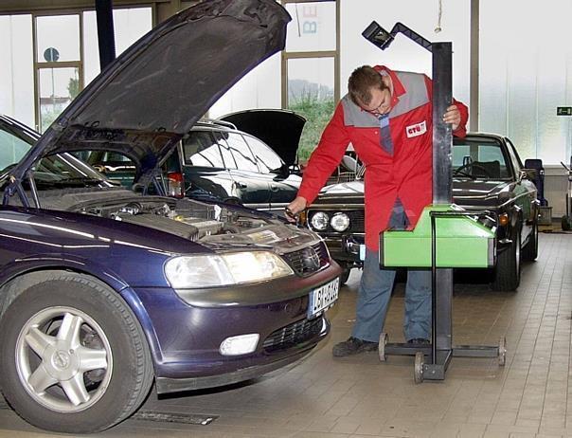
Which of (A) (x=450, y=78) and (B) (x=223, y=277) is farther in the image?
(A) (x=450, y=78)

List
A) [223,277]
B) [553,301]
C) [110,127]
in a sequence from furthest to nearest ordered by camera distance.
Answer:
1. [553,301]
2. [110,127]
3. [223,277]

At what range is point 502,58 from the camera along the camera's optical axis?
19.6 metres

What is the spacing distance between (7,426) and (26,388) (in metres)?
0.30

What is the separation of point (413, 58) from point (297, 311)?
1602cm

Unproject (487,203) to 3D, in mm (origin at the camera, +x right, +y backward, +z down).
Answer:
(1755, -8016, -136)

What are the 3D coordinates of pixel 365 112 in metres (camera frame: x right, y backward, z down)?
(0.50, -5.81, -0.67)

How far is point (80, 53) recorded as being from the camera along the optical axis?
22.3m

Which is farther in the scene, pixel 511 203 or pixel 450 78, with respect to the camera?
pixel 511 203

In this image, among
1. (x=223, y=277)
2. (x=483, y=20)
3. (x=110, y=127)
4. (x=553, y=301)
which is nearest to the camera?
(x=223, y=277)

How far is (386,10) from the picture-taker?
66.0ft

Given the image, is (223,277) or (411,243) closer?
(223,277)

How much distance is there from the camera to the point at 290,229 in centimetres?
525

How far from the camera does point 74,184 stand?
5379 millimetres

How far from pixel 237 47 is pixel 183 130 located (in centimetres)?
72

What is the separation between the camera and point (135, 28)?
2198 cm

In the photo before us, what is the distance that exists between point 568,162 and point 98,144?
1567 cm

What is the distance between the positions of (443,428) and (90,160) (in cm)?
605

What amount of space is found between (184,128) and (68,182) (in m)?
0.83

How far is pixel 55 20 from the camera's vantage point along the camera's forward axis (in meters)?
22.5

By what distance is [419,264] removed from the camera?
17.2ft

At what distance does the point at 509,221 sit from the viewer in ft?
27.5

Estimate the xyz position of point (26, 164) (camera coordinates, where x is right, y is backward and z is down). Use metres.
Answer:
(-1.31, -4.64, -0.27)
